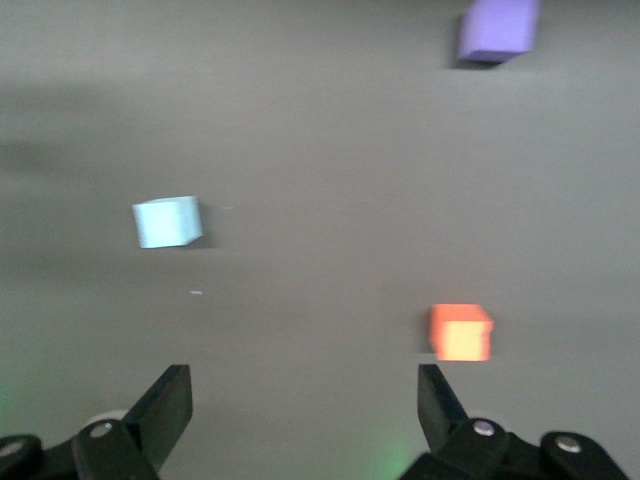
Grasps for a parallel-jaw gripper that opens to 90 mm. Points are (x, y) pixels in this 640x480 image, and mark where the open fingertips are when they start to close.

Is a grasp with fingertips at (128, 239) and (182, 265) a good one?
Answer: No

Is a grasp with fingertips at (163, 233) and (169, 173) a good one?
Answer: No

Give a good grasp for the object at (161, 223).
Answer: [[167, 192], [176, 247]]

